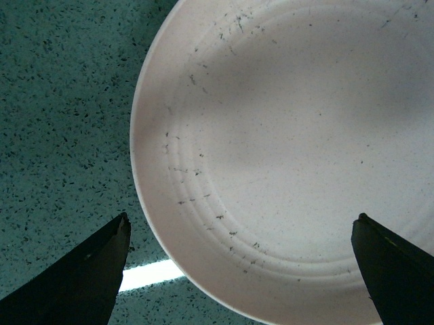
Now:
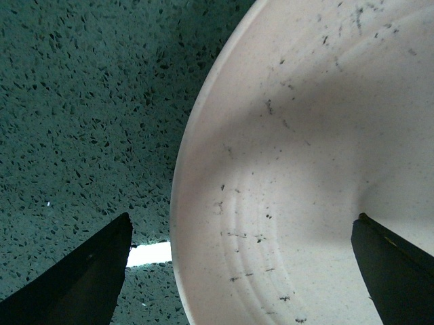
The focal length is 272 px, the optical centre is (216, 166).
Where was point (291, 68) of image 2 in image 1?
[203, 54]
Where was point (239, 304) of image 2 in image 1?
[186, 220]
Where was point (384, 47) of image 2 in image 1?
[258, 39]
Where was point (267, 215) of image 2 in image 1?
[200, 154]
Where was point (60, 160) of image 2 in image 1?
[50, 129]
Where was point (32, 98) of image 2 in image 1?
[30, 86]
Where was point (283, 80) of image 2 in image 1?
[199, 62]
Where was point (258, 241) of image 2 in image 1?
[196, 174]
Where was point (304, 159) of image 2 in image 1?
[219, 113]
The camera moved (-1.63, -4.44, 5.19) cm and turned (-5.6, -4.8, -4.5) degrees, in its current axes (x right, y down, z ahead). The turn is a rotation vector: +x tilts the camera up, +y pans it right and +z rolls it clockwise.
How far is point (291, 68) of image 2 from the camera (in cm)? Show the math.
Match in image 1: (203, 54)
Lens distortion: small
Corrected for the turn = (203, 54) rotated by (5.6, 4.8, 4.5) degrees = (236, 22)
Parallax in x = 236 - 291 = -55 px
Pixels from centre = 236 - 216 = 20 px
Depth = (focal length · move right - pixels from centre · move ahead) / parallax = (272 · (-1.63) - 20 · 5.19) / (-55) = (-443.36 - 103.8) / (-55) = -547.16 / (-55) = 9.9 cm
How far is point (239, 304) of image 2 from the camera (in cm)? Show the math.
Match in image 1: (186, 220)
Lens distortion: small
Corrected for the turn = (186, 220) rotated by (5.6, 4.8, 4.5) degrees = (206, 191)
Parallax in y = 191 - 304 = -113 px
Pixels from centre = 191 - 166 = 25 px
Depth = (focal length · move down - pixels from centre · move ahead) / parallax = (272 · (-4.44) - 25 · 5.19) / (-113) = (-1207.68 - 129.75) / (-113) = -1337.43 / (-113) = 11.8 cm
